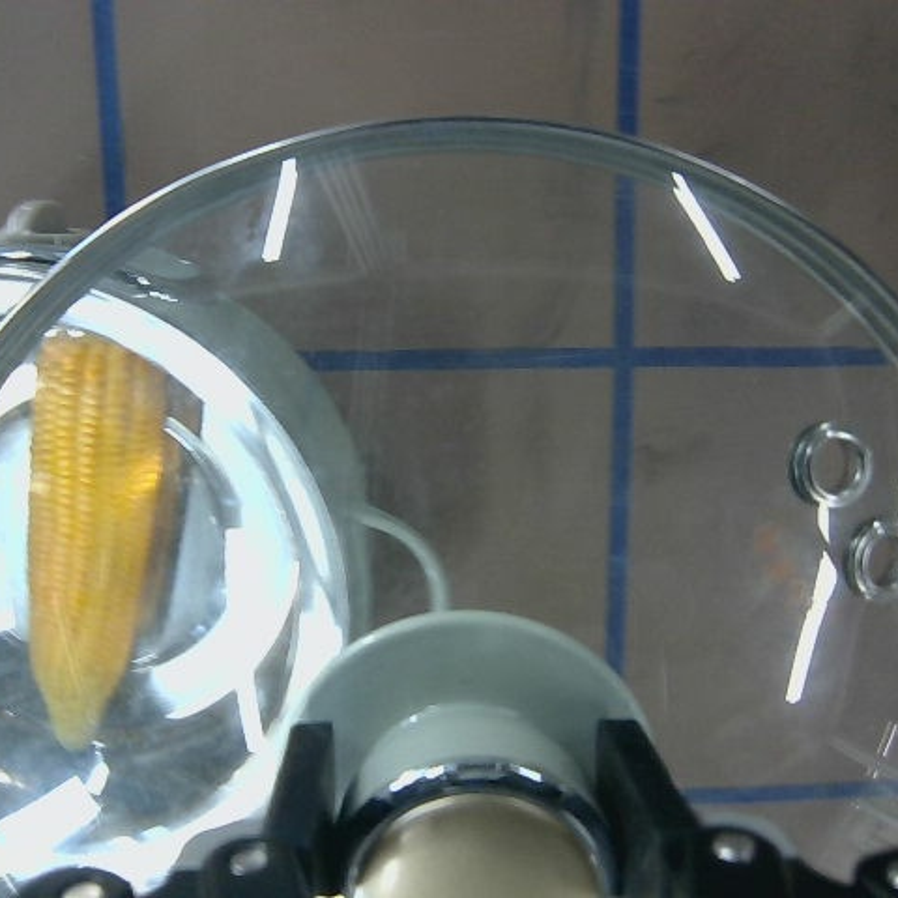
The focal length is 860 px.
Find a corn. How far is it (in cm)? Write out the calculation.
Position in the image: (98, 459)
Opposite edges: (28, 539), (151, 542)
Apparent span = √((151 - 28)² + (542 - 539)²) = 123 px
Actual span ≈ 3.8 cm
Depth = focal length · actual span / apparent span = 860 · 3.8 / 123 = 26.6 cm
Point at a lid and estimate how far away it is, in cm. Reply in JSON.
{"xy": [646, 421], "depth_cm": 43.9}
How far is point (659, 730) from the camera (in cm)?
45.6
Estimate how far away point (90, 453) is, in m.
0.274
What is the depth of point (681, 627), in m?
0.448
